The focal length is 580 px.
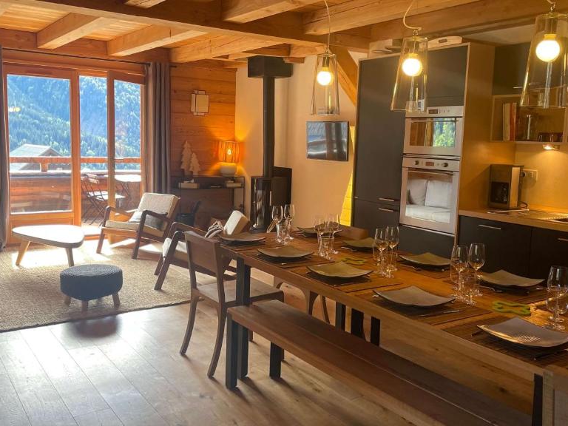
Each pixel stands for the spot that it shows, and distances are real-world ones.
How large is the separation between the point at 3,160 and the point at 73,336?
11.5 feet

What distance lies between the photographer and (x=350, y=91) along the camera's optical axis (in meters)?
5.82

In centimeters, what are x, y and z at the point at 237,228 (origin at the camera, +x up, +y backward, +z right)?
(-14, -521, -42)

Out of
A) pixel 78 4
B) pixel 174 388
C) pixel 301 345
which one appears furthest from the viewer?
pixel 78 4

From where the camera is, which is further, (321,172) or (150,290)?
(321,172)

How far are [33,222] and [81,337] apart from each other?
375 cm

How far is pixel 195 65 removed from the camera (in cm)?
799

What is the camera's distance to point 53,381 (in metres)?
3.31

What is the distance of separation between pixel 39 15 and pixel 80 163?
2168 millimetres

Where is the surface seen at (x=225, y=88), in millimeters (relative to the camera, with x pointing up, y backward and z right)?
(1784, -8340, -842)

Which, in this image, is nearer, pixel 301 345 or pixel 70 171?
pixel 301 345

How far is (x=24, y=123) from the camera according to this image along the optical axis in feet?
23.2

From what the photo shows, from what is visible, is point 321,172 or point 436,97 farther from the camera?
point 321,172

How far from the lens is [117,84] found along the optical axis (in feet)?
24.5

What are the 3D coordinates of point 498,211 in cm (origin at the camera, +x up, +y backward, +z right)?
(1, -450, 166)

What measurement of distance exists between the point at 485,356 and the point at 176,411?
1.73 meters

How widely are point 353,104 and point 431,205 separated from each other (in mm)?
1735

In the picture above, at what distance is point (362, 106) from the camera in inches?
215

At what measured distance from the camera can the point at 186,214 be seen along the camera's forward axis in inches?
296

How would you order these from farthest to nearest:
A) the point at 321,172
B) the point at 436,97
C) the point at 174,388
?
the point at 321,172
the point at 436,97
the point at 174,388

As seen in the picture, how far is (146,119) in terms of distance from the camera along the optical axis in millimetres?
7716

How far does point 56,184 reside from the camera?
7.39m

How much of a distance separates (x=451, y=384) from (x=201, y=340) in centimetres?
205
